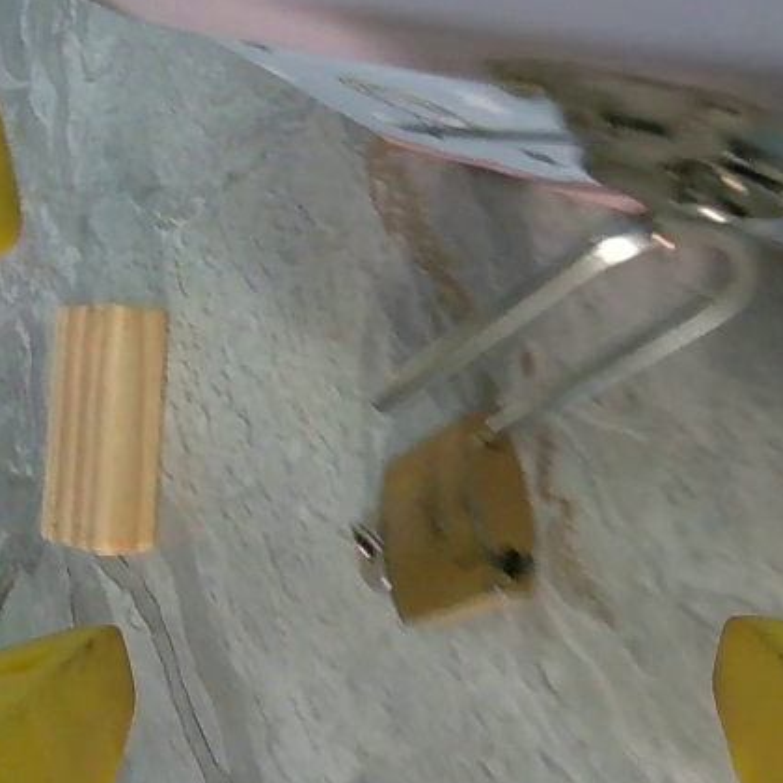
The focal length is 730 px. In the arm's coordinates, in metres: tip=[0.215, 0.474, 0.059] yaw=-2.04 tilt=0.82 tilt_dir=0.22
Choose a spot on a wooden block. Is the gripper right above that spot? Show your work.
Wooden block: at (103, 422)
Spot straight below the gripper: (546, 615)
Error right in the picture ≈ -0.107 m
Error up in the picture ≈ 0.038 m
Picture right, in the arm's axes = (cos(yaw), sin(yaw)) = (cos(-2.04), sin(-2.04)) = (-0.452, -0.892)
Picture up, in the arm's axes = (-sin(yaw), cos(yaw)) = (0.892, -0.452)
Move = error right * picture right + error up * picture up = -0.107 * (-0.452, -0.892) + 0.038 * (0.892, -0.452) = (0.082, 0.078) m
New position = tip + move = (0.215, 0.474) + (0.082, 0.078) = (0.297, 0.552) m
Distance to move = sqrt(0.082^2 + 0.078^2) = 0.113 m
Lined up (within 0.02 m)? 0.113 >= 0.02, so no
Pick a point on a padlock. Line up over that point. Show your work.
Padlock: at (457, 517)
Spot straight below the gripper: (546, 615)
Error right in the picture ≈ -0.005 m
Error up in the picture ≈ 0.017 m
Picture right, in the arm's axes = (cos(yaw), sin(yaw)) = (cos(-2.04), sin(-2.04)) = (-0.452, -0.892)
Picture up, in the arm's axes = (-sin(yaw), cos(yaw)) = (0.892, -0.452)
Move = error right * picture right + error up * picture up = -0.005 * (-0.452, -0.892) + 0.017 * (0.892, -0.452) = (0.017, -0.003) m
New position = tip + move = (0.215, 0.474) + (0.017, -0.003) = (0.232, 0.471) m
Distance to move = sqrt(0.017^2 + (-0.003)^2) = 0.017 m
Lined up before the move (within 0.02 m)? 0.017 < 0.02, so yes
